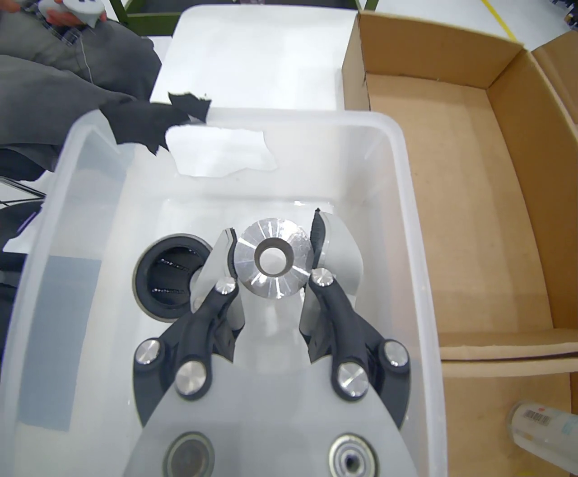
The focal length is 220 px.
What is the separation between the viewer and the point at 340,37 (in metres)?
0.30

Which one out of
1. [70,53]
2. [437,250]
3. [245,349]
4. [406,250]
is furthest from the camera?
[70,53]

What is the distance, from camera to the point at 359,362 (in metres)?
0.06

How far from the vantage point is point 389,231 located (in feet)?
0.41

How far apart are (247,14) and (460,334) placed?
0.49 meters

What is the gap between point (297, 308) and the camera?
0.19 metres

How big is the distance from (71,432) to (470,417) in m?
0.33

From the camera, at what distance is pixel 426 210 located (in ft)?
0.70

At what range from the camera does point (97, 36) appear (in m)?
0.39

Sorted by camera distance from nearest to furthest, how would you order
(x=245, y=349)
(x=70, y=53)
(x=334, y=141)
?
(x=334, y=141) < (x=245, y=349) < (x=70, y=53)

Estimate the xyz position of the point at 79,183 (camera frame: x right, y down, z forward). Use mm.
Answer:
(-121, -27, 122)

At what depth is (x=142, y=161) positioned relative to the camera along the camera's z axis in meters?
0.17

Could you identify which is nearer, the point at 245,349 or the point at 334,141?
the point at 334,141

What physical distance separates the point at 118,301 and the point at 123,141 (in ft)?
0.44

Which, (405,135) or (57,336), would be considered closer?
(57,336)

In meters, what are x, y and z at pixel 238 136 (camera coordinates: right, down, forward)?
(-0.029, -0.060, 0.139)

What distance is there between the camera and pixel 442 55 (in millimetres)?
240

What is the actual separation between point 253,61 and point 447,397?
423 mm

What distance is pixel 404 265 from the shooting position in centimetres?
10.8

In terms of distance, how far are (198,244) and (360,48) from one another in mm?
231

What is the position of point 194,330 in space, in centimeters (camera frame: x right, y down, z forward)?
(-2.9, 3.3, 7.0)

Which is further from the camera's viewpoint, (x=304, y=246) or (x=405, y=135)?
(x=405, y=135)

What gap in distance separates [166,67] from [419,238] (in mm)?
357
